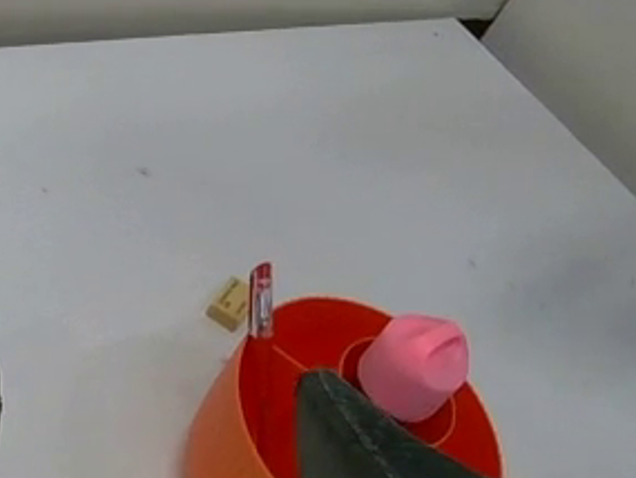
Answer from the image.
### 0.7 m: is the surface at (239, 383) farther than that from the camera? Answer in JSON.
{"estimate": false}

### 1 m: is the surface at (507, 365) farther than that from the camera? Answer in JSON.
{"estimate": false}

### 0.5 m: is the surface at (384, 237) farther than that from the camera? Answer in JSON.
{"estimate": true}

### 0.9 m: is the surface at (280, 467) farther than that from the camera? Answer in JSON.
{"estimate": false}

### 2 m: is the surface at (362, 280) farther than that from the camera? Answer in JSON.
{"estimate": false}

